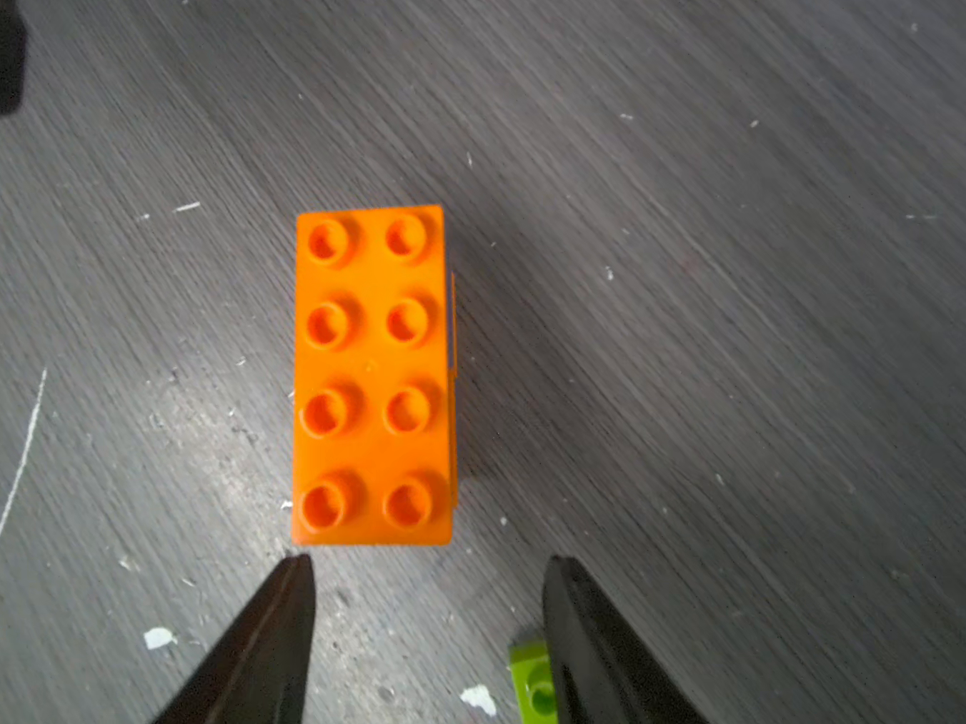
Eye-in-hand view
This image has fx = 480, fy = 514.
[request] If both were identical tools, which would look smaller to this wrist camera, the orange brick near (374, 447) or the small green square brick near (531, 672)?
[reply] the small green square brick
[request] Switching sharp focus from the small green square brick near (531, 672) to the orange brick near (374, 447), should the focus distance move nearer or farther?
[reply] nearer
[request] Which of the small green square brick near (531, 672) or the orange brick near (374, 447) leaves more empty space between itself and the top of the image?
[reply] the small green square brick
